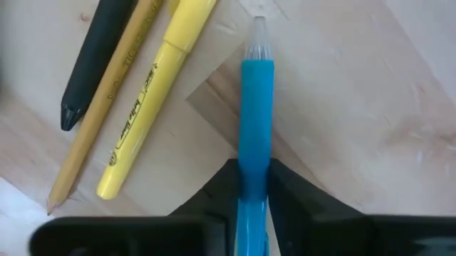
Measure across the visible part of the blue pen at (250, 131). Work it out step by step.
Physical span ≈ 1.3 cm
Opposite edges: (238, 131), (271, 132)
Apparent span = √((271 - 238)² + (132 - 131)²) = 33 px
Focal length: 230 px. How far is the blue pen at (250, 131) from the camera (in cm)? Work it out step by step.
Distance = focal length · physical span / apparent span = 230 · 1.3 / 33 = 9.1 cm
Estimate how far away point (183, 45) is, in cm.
8.6
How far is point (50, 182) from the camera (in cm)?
11.0
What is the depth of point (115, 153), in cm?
9.9
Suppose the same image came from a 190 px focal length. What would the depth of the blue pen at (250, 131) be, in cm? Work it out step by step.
Distance = focal length · physical span / apparent span = 190 · 1.3 / 33 = 7.5 cm
